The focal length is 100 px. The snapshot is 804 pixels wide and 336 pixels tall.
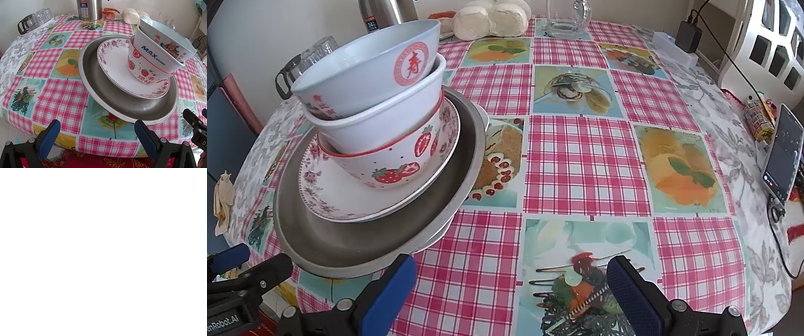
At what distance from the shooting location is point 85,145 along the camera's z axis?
0.16 meters

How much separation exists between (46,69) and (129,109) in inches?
9.92

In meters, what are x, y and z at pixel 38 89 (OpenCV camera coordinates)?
(-0.173, 0.011, 0.211)

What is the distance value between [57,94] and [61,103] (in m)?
0.03

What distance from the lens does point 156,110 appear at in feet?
0.54

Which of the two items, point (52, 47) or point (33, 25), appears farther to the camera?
point (33, 25)

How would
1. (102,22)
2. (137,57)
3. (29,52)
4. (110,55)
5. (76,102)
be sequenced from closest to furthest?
1. (137,57)
2. (76,102)
3. (110,55)
4. (29,52)
5. (102,22)

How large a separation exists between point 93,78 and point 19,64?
33.9 centimetres

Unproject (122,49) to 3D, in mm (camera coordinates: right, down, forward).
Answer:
(53, -93, 241)

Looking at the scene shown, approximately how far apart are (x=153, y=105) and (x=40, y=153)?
7.94 inches

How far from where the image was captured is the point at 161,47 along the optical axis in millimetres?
106

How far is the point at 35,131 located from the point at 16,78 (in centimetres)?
21.2

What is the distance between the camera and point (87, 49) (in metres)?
0.18

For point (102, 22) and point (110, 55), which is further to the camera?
point (102, 22)

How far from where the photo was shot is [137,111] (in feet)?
0.54

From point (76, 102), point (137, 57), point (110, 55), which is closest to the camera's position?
point (137, 57)

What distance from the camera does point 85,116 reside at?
18.1cm

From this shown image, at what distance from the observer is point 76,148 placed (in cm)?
15.7

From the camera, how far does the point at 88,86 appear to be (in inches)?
5.32

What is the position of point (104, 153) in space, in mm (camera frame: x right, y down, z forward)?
(5, 139, 154)

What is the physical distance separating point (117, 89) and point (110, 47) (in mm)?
116

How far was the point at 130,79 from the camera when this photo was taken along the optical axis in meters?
0.19
